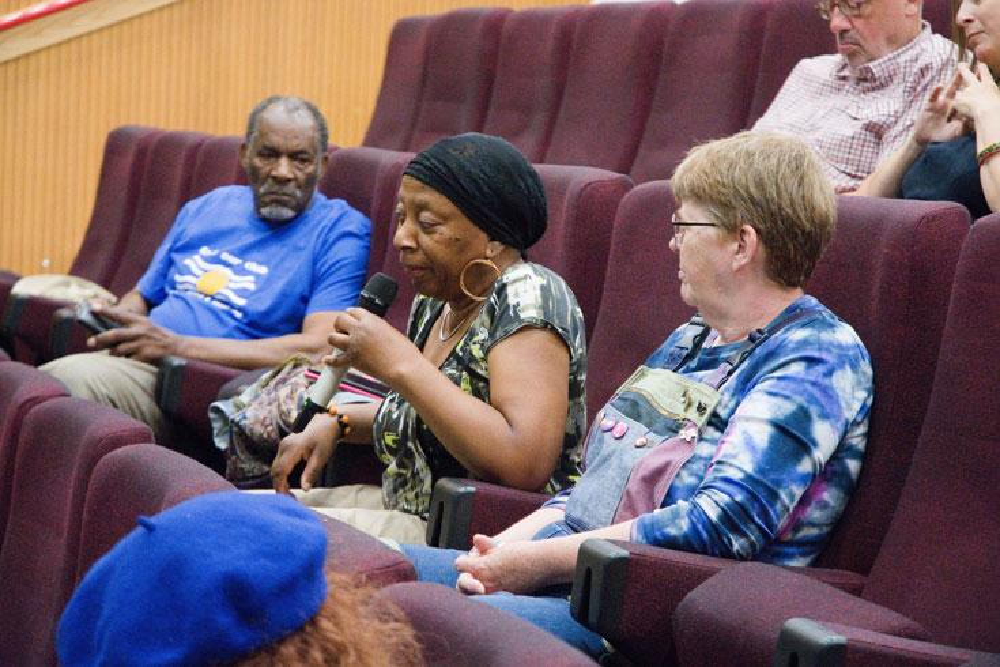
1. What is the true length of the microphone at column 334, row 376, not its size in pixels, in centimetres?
around 27.5 cm
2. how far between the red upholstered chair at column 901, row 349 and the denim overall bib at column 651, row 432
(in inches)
around 13.7 in
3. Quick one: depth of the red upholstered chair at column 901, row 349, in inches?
around 98.6 in
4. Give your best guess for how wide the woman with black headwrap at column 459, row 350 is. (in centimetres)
around 38.0 cm
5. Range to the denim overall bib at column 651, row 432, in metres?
around 2.544 m
